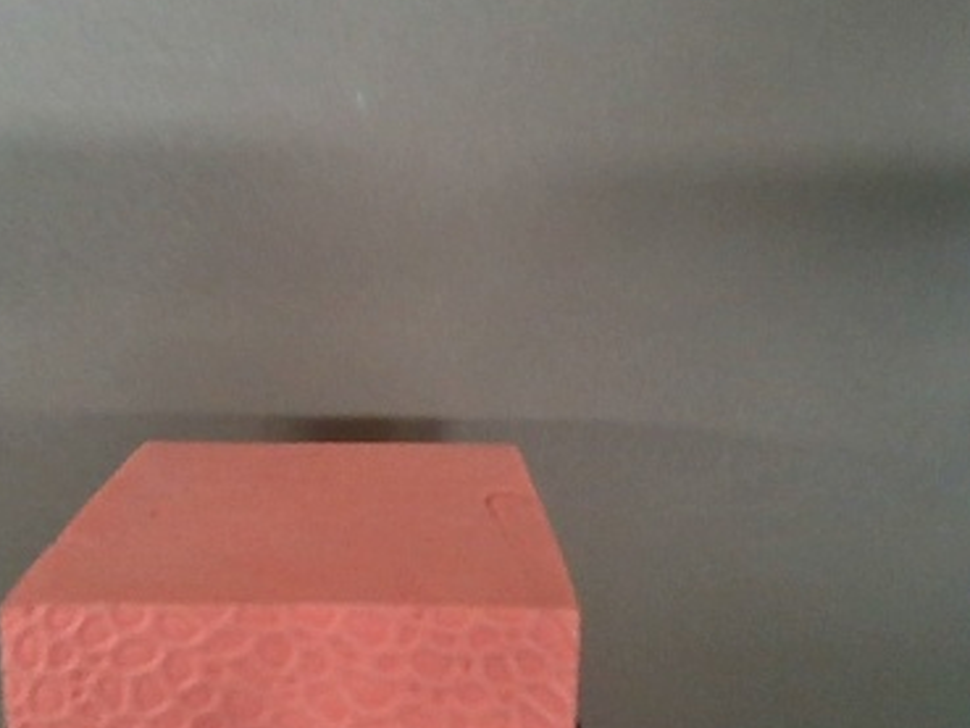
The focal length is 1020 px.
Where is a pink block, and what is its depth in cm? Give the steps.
Location: (293, 658)
Endpoints: (6, 705), (574, 705)
Apparent span = 574 - 6 = 568 px
True span ≈ 5.9 cm
Distance from the camera = focal length · true span / apparent span = 1020 · 5.9 / 568 = 10.6 cm
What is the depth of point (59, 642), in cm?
10.3
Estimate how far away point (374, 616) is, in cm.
10.2
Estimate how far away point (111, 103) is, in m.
0.17
